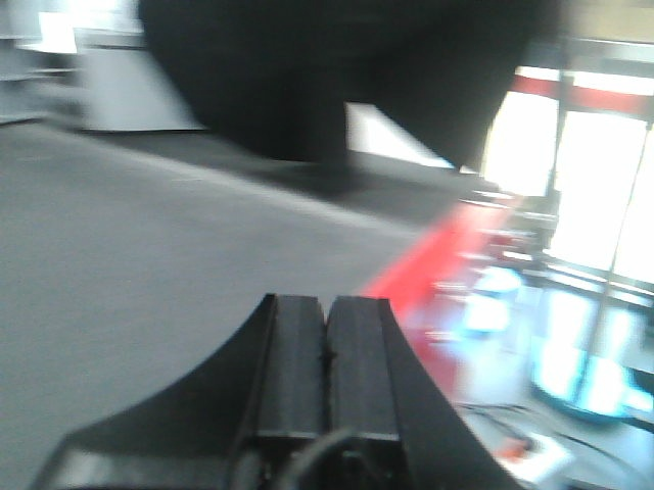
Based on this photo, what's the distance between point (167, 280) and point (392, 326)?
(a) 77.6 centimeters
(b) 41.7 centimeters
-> b
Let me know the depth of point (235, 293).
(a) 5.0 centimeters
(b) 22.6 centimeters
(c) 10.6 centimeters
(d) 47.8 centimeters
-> d
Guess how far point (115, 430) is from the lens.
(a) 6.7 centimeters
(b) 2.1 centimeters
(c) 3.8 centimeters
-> a
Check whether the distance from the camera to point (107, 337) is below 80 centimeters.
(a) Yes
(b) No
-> a
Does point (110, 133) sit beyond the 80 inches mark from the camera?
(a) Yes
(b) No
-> b
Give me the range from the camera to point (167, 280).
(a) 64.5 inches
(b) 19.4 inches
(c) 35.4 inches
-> b
